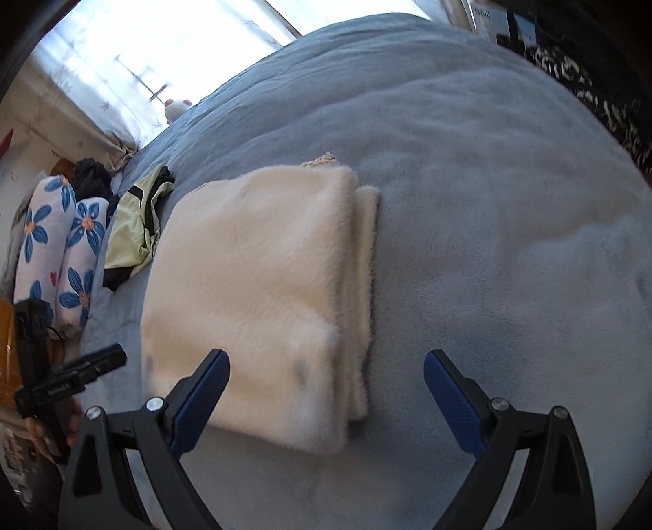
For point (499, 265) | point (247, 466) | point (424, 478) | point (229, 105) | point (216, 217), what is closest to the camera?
point (424, 478)

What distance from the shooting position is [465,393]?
0.237 feet

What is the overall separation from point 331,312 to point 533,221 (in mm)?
207

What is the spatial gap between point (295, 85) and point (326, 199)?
1.433 feet

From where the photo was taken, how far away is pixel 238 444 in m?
0.209

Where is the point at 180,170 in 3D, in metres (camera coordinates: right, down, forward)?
(-0.377, -0.284, 0.515)

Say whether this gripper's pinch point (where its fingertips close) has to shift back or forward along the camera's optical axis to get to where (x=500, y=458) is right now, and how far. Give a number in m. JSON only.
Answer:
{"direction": "back", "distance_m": 0.088}

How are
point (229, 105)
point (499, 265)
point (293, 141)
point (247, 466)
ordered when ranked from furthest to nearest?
point (229, 105) → point (293, 141) → point (247, 466) → point (499, 265)

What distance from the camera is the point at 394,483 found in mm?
141

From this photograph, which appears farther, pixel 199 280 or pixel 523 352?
pixel 199 280

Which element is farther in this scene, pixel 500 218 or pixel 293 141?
pixel 293 141

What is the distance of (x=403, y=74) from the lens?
1.049 feet

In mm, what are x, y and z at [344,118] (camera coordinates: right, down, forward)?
(27, -250, 325)

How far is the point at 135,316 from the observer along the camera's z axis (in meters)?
0.398

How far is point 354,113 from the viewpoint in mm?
322

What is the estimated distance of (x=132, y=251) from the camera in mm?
441

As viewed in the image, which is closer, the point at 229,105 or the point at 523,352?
the point at 523,352

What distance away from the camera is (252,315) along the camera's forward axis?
0.650ft

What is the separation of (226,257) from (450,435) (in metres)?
0.251

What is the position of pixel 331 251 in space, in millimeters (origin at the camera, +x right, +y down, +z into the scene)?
(3, -22, 191)

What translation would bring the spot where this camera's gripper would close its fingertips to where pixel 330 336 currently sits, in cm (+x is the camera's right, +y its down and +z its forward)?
(0.1, 0.1, 3.5)

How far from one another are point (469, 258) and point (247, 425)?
0.233 m

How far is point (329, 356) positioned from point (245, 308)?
0.285 ft

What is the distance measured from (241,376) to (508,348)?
212 millimetres

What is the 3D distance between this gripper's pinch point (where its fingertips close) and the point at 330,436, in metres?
0.068

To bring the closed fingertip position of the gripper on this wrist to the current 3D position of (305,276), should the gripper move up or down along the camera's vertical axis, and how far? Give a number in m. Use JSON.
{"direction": "up", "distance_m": 0.040}

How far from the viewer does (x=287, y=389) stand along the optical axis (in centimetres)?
16.5
